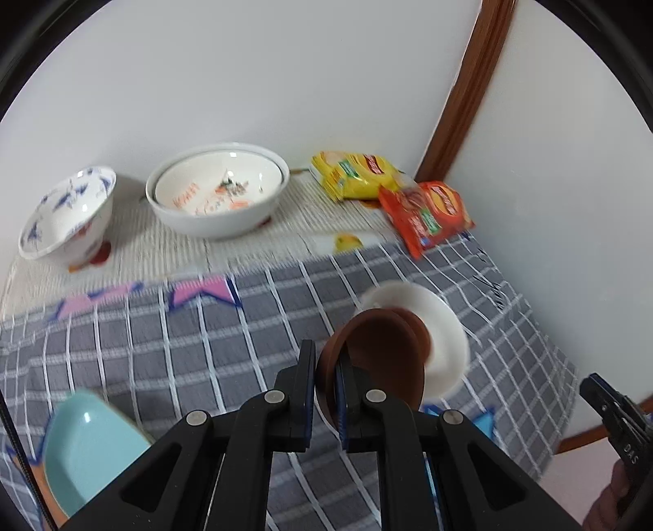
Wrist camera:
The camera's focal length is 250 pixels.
> The point at x=525, y=372 vs the point at x=458, y=117: is the first one farther from the camera? (yes/no)
No.
> Determine the distance from the point at x=458, y=117 to the point at x=393, y=185.
12.0 inches.
> Would you say the point at x=395, y=393 is behind the point at x=513, y=414, depth-wise, from the camera's view? (yes/no)
No.
> If I'm looking through this camera, how far away is the point at x=123, y=253?
10.2 inches.
> Estimate the distance between the camera and the point at x=316, y=175.
16.6 inches.
> How far is it from the point at x=123, y=253 over to the point at x=525, y=372?
23.7 inches.
> Camera distance of the point at x=393, y=185?
16.7 inches.
